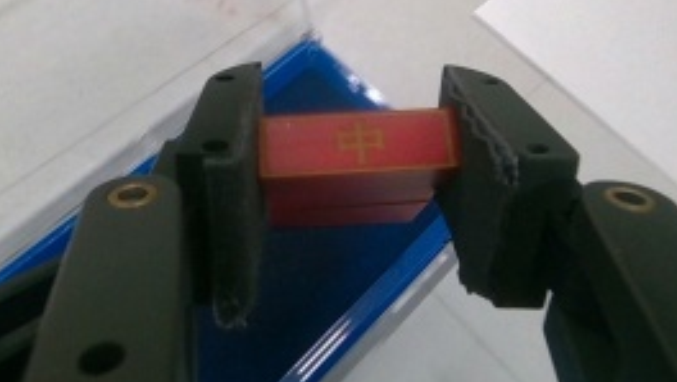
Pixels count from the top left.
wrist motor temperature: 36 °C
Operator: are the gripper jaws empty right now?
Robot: No, they're holding something.
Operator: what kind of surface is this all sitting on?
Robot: A pale, whitish flat surface.
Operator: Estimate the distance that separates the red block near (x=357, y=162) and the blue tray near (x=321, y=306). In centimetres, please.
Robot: 7.2
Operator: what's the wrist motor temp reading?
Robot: 36 °C
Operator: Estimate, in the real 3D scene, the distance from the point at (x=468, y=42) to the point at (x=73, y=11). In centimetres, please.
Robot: 15.3
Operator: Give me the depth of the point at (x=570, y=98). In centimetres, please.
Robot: 21.7
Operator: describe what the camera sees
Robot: Two dark gripper jaws hold a small red block with a gold symbol on it, above a clear-edged blue box or tray on a pale surface.
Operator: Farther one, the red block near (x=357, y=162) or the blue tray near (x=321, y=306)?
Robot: blue tray
